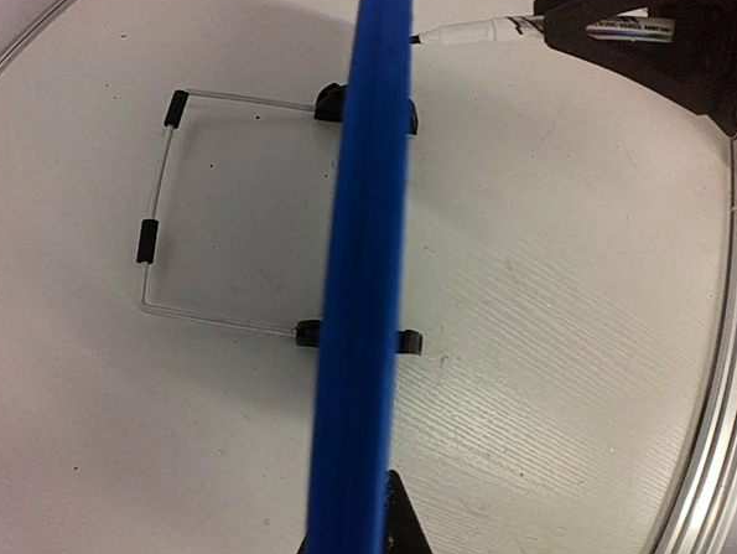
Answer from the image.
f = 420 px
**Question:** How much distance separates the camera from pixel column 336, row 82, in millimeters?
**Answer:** 296 millimeters

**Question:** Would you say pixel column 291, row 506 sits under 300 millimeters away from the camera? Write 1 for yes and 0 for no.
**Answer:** 1

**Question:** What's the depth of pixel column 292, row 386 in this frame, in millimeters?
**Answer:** 238 millimeters

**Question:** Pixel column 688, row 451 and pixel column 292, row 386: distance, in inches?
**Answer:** 13.0 inches

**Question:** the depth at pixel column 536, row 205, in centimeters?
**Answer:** 29.7 centimeters

